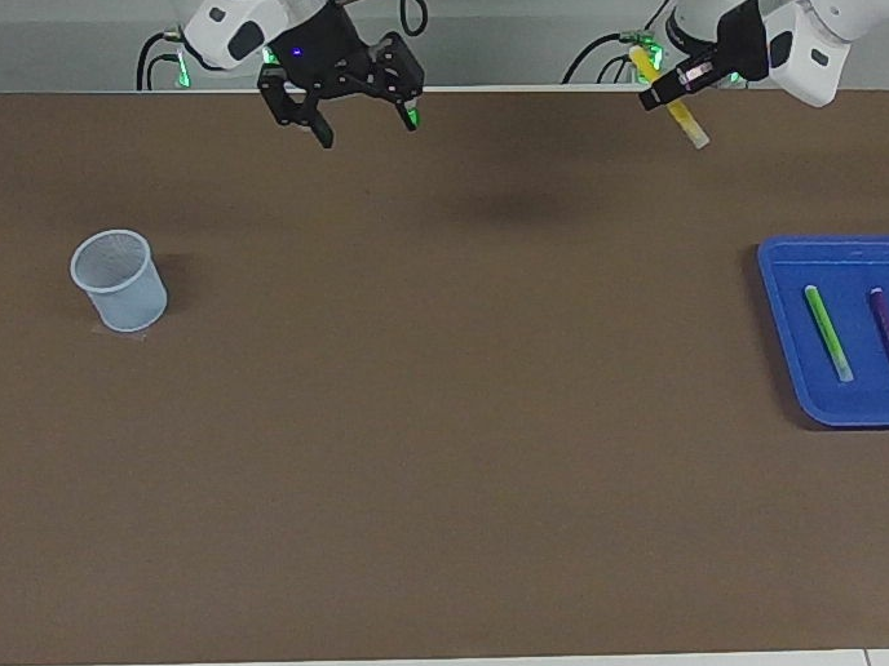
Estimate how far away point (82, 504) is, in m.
0.868
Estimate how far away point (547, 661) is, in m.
0.783
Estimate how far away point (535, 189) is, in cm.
113.7
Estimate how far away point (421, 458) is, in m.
0.904
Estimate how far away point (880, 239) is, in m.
1.057
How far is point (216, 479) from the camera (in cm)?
88.7
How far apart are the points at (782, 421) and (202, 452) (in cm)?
67.4
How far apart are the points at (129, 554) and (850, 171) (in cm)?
106.8
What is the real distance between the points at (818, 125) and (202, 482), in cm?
99.5
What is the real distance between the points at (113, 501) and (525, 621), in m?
0.465
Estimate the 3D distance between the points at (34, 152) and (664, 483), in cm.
98.5
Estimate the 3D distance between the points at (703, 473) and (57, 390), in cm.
76.2
